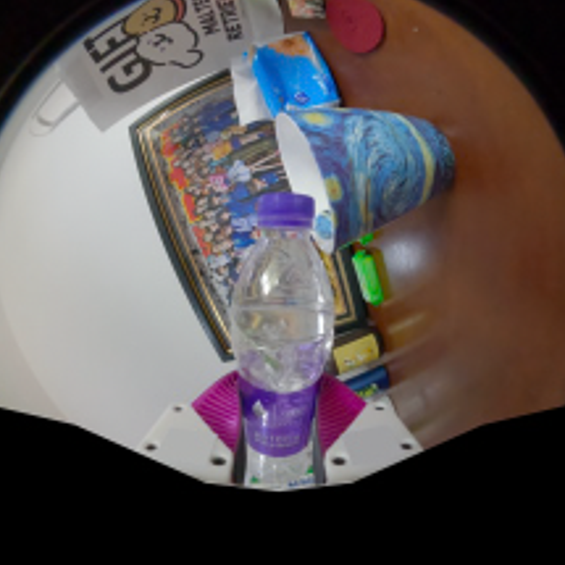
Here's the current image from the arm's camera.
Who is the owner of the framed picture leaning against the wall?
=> The photo cannot show this.
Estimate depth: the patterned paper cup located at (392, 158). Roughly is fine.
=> Approximately 92 mm
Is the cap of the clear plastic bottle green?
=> No, the bottle's cap is purple.
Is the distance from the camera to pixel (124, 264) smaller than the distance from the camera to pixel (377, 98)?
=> No
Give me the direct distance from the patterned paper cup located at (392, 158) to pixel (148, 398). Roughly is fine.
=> Approximately 864 mm
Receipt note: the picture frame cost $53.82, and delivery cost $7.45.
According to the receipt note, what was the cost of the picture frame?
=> It cost $53.82.
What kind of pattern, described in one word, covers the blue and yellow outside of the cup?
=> Swirls
